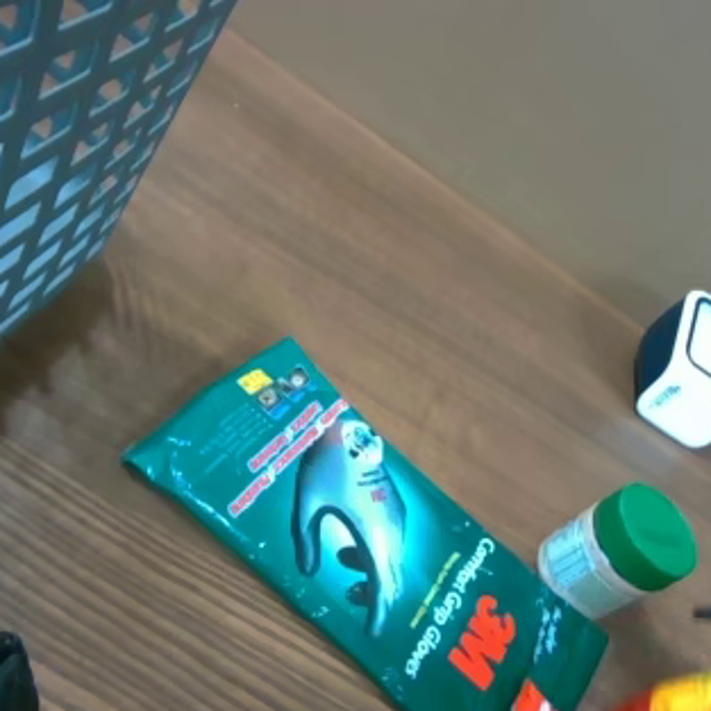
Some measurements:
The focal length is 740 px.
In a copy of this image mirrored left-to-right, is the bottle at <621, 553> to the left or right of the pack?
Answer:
Left
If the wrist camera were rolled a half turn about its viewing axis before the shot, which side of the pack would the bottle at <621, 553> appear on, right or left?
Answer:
Left
